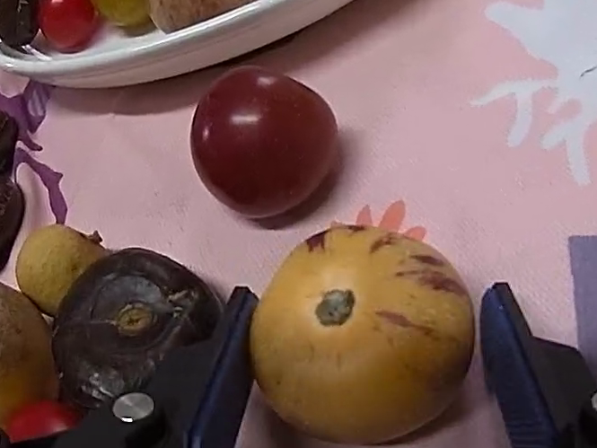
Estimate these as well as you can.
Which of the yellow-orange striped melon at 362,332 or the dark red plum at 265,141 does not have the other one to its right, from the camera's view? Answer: the yellow-orange striped melon
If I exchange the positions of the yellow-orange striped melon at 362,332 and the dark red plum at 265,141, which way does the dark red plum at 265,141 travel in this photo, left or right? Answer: right
